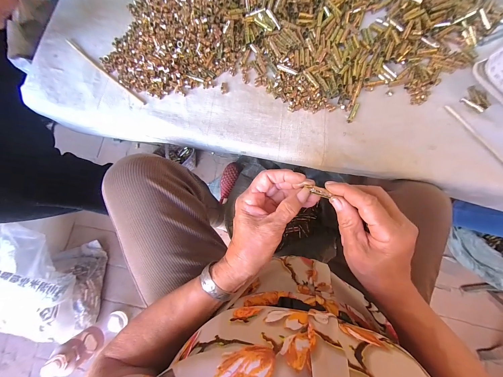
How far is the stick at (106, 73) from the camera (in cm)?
40.2
